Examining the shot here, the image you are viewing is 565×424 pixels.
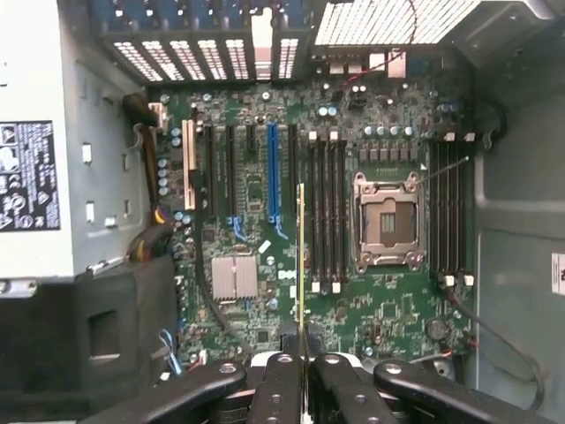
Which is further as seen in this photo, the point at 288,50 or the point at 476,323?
the point at 476,323

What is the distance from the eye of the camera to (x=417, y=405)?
9.3 centimetres

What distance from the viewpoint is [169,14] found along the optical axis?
23.0cm

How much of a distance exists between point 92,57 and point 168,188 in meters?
0.137

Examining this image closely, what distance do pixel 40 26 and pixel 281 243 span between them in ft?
0.822

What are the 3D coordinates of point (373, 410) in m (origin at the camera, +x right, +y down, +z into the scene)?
(0.021, 0.043, 0.077)

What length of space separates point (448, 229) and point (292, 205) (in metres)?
0.165

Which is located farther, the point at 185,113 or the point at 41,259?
the point at 185,113

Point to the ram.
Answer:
(300, 266)

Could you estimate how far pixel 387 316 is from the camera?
0.364 m

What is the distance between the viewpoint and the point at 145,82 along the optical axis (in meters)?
0.330

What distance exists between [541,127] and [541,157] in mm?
24

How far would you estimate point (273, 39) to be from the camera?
252mm

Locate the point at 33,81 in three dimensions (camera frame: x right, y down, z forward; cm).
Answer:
(-14.4, -7.8, 19.9)

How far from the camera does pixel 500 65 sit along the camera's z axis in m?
0.309

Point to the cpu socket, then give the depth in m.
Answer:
(386, 222), 0.357 m

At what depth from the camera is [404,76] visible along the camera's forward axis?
32.2cm

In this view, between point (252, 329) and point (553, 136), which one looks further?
point (252, 329)

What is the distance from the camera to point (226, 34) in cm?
24.2
